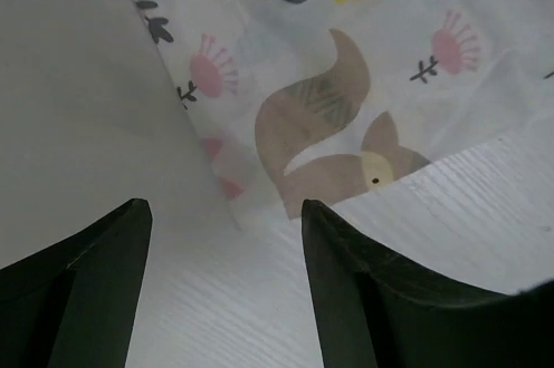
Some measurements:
which way to nudge the arm for the placemat at (326, 87), left or right

Right.

Tell me how much farther the gripper must advance to line up with the placemat at (326, 87). Answer in centimeters.

4.8 cm.

